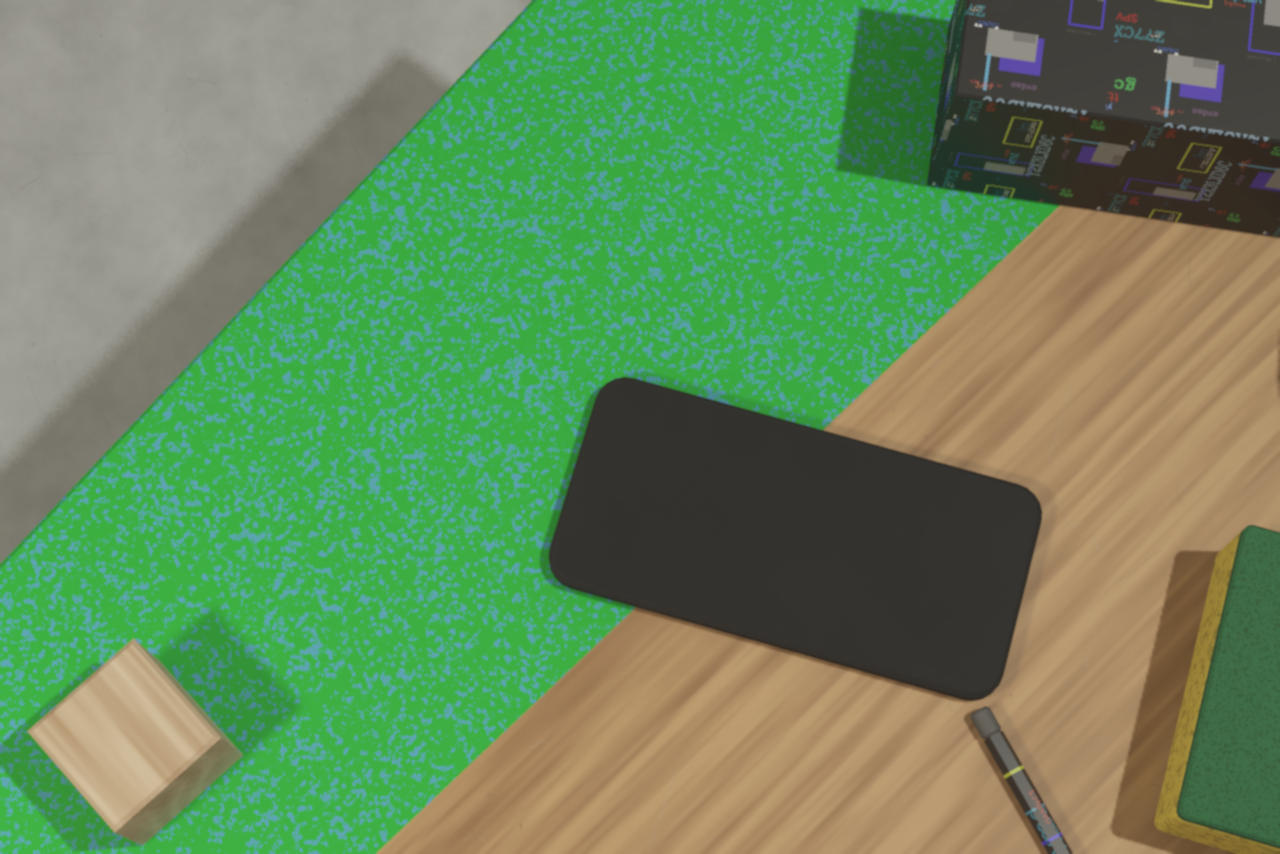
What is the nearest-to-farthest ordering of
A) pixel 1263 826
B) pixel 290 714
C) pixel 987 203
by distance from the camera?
pixel 1263 826 < pixel 290 714 < pixel 987 203

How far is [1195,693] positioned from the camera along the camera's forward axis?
28.38 inches

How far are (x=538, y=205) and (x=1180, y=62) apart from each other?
0.724 ft

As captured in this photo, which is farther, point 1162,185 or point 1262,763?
point 1162,185

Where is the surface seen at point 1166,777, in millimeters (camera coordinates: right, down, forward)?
(168, 112, 729)

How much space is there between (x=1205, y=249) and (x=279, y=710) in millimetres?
350

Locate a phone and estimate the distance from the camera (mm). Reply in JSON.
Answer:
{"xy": [797, 538], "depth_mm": 748}

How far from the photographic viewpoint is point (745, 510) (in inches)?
29.57

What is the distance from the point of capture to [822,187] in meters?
0.792

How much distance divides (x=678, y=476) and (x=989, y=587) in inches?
4.25

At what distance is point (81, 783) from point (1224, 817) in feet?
1.140

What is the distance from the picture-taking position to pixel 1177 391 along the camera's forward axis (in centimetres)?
77.1

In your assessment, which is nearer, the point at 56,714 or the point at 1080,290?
the point at 56,714

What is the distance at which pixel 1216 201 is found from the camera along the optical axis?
2.507 ft

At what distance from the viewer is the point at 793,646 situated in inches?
29.12

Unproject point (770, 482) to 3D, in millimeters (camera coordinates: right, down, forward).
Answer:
(43, 18, 754)

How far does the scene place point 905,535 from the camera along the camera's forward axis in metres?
0.749

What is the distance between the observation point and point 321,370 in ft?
2.540
